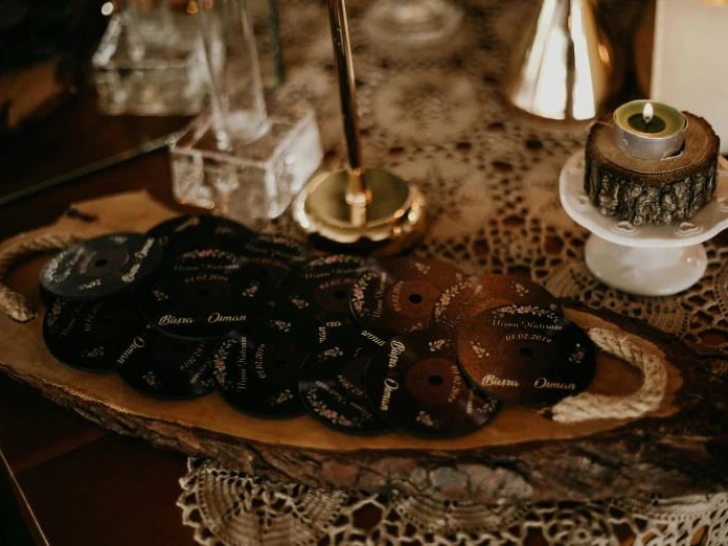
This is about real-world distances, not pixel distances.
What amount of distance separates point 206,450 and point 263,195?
0.98ft

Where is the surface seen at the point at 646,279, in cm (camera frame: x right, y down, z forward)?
(24, 1, 64)

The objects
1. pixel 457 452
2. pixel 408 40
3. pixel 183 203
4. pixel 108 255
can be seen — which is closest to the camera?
pixel 457 452

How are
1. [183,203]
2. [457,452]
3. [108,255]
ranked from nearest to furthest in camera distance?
[457,452], [108,255], [183,203]

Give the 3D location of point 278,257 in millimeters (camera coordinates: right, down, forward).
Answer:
(-72, -13, 655)

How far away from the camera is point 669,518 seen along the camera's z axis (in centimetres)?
51

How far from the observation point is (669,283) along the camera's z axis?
640 mm

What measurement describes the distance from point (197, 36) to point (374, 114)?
0.81 ft

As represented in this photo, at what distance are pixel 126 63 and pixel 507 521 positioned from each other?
0.67 m

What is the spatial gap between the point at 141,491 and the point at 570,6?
1.93 ft

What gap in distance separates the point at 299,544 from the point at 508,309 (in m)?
0.22

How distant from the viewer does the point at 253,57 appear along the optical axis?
82 centimetres

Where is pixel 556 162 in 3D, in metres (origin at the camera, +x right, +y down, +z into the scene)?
(0.20, -0.11, 0.79)

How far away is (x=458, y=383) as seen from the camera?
53 centimetres

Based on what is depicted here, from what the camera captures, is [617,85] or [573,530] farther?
[617,85]

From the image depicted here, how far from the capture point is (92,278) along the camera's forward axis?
2.06 ft

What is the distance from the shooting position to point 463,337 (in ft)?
1.78

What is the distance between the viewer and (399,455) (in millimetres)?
503

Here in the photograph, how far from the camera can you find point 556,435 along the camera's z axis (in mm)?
494

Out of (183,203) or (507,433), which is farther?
(183,203)

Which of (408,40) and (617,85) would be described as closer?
(617,85)

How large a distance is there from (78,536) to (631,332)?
0.42 metres

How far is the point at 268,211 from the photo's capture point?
30.3 inches
